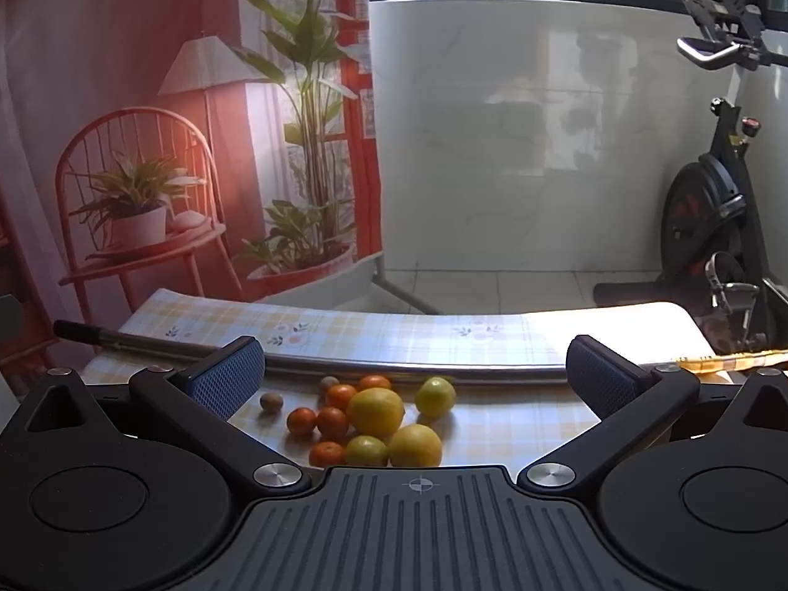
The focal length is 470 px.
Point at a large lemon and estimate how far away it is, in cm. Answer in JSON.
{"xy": [376, 412], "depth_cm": 46.9}
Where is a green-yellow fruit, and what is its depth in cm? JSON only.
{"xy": [435, 396], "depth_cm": 49.5}
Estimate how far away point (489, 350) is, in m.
0.619
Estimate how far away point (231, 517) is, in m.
0.048
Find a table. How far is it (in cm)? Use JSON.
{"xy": [499, 331], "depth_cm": 65.7}
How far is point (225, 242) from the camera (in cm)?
114.2
